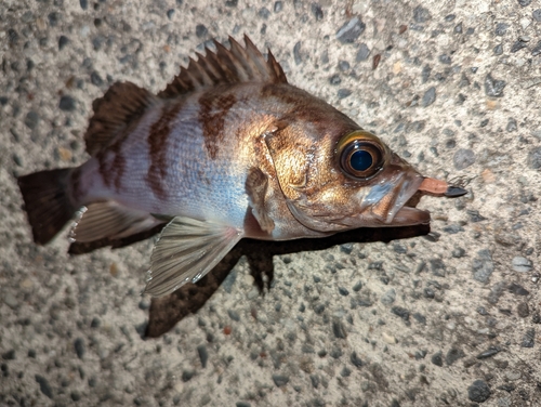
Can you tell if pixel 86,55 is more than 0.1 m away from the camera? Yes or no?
Yes.
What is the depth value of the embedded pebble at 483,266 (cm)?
Around 26.9 cm.
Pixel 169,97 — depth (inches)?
Around 10.1 in.
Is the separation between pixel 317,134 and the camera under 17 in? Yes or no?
Yes.
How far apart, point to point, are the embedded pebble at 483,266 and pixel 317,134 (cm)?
Around 8.7 cm.
